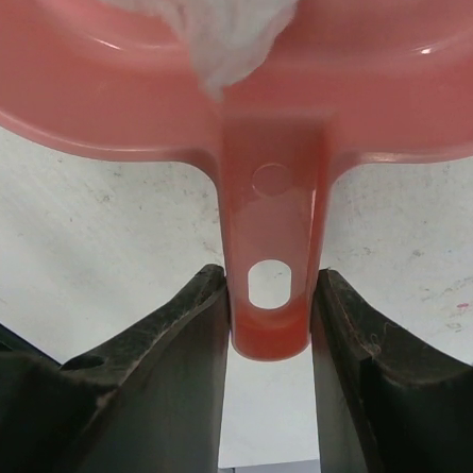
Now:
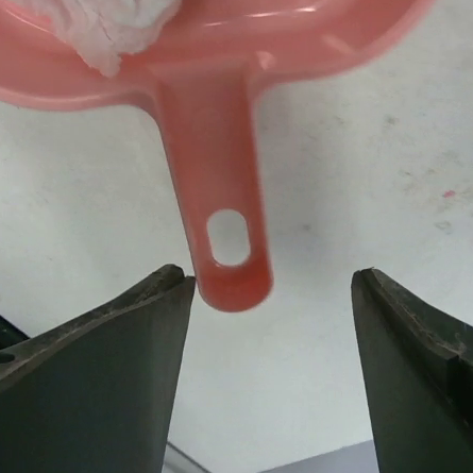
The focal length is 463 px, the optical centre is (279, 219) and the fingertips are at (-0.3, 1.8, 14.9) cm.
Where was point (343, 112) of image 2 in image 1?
[373, 245]
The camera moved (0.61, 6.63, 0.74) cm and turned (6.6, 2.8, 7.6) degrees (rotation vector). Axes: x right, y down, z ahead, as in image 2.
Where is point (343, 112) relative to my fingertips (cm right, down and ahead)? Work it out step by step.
Same point in image 1: (373, 245)
Lens distortion: small
With the camera's turn undone = (373, 245) rotated by (-6.6, -2.8, -7.6) degrees = (357, 287)
Parallax in y = 287 - 112 = 175 px
Pixels from centre = 287 - 219 = 68 px
Depth = (focal length * move down - pixels from centre * move ahead) / parallax = (463 * 6.63 - 68 * 0.74) / 175 = (3069.69 - 50.32) / 175 = 3019.37 / 175 = 17.3 cm
Right of the camera = (x - centre x) * depth / focal length = (343 - 279) * 17.3 / 463 = 2.4 cm
Down from the camera = (y - centre y) * depth / focal length = (112 - 219) * 17.3 / 463 = -4.0 cm
Offset = (right, down, depth) - fingertips = (2.4, -4.0, 17.3) - (-0.3, 1.8, 14.9) = (2.7, -5.8, 2.4) cm
Would the fingertips close on that exact spot? no
